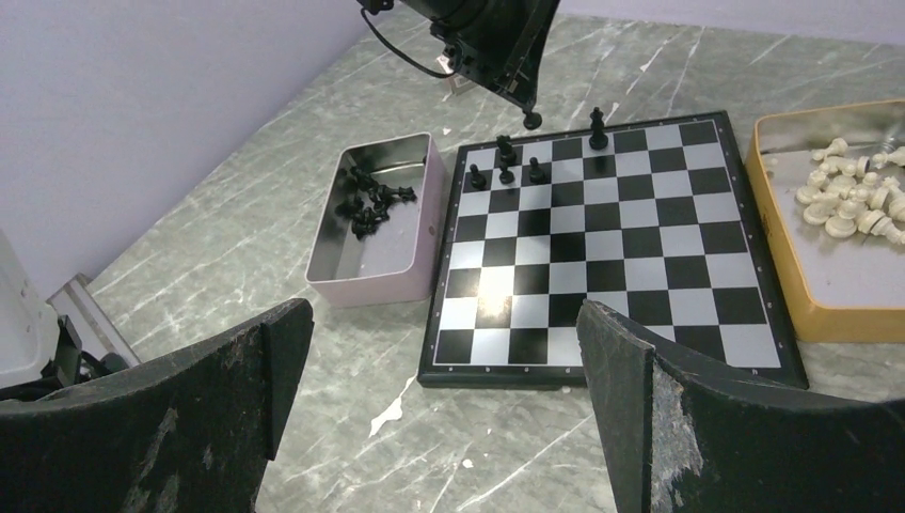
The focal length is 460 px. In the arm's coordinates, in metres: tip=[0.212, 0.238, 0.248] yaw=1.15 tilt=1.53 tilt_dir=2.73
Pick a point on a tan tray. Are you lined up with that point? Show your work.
Tan tray: at (840, 275)
Where the gripper would land if lowered vertically: (547, 477)
Error right in the image: about 0.240 m
Error up in the image: about 0.127 m
Image right, in the arm's axes = (cos(yaw), sin(yaw)) = (cos(1.15), sin(1.15)) = (0.408, 0.913)
Image up, in the arm's axes = (-sin(yaw), cos(yaw)) = (-0.913, 0.408)
Move = error right * image right + error up * image up = 0.240 * (0.408, 0.913) + 0.127 * (-0.913, 0.408) = (-0.018, 0.271) m
Target = tip + move = (0.212, 0.238) + (-0.018, 0.271) = (0.194, 0.509) m
Length of the move = sqrt((-0.018)^2 + 0.271^2) = 0.272 m
Lined up (within 0.02 m)? 0.272 >= 0.02, so no
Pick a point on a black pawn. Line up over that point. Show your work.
Black pawn: at (598, 141)
Where the gripper would land if lowered vertically: (547, 477)
Error right in the image: about 0.090 m
Error up in the image: about 0.305 m
Image right, in the arm's axes = (cos(yaw), sin(yaw)) = (cos(1.15), sin(1.15)) = (0.408, 0.913)
Image up, in the arm's axes = (-sin(yaw), cos(yaw)) = (-0.913, 0.408)
Move = error right * image right + error up * image up = 0.090 * (0.408, 0.913) + 0.305 * (-0.913, 0.408) = (-0.242, 0.207) m
Target = tip + move = (0.212, 0.238) + (-0.242, 0.207) = (-0.030, 0.445) m
Length of the move = sqrt((-0.242)^2 + 0.207^2) = 0.318 m
Already lined up (within 0.02 m)? 0.318 >= 0.02, so no
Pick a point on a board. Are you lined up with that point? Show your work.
Board: at (633, 235)
Where the gripper would land if lowered vertically: (547, 477)
Error right in the image: about 0.100 m
Error up in the image: about 0.186 m
Image right, in the arm's axes = (cos(yaw), sin(yaw)) = (cos(1.15), sin(1.15)) = (0.408, 0.913)
Image up, in the arm's axes = (-sin(yaw), cos(yaw)) = (-0.913, 0.408)
Move = error right * image right + error up * image up = 0.100 * (0.408, 0.913) + 0.186 * (-0.913, 0.408) = (-0.129, 0.167) m
Target = tip + move = (0.212, 0.238) + (-0.129, 0.167) = (0.083, 0.405) m
Length of the move = sqrt((-0.129)^2 + 0.167^2) = 0.211 m
Lined up (within 0.02 m)? 0.211 >= 0.02, so no
